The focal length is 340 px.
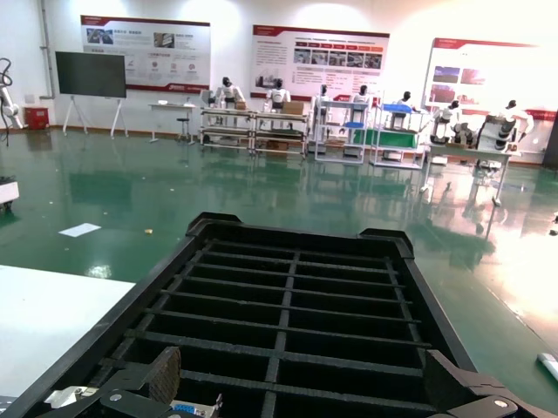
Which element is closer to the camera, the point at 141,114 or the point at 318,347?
the point at 318,347

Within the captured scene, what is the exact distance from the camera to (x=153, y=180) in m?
4.12

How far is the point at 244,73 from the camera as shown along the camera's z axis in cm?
613.6

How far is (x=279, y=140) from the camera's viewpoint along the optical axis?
19.583 ft

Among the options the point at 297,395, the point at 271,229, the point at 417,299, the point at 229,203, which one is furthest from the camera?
the point at 229,203

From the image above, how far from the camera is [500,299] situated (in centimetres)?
221.7

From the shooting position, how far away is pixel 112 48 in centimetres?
629.2

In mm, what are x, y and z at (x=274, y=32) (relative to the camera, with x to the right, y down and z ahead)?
(-115, -3102, 5893)

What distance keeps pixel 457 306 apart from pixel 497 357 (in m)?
0.43

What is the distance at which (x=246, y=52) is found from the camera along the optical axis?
603.9 cm

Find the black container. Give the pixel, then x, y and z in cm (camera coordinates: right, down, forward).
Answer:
[288,297], at (0.9, 10.4, 41.2)

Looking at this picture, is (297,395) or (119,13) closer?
(297,395)

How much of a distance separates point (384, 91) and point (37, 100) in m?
6.34

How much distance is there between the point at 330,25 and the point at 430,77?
6.243ft

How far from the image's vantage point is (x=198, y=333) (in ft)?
1.18

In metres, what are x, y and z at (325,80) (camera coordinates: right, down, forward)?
(0.786, -2.296, 5.982)

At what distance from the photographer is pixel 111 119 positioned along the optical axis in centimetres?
653.1

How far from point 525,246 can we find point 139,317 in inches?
142.30
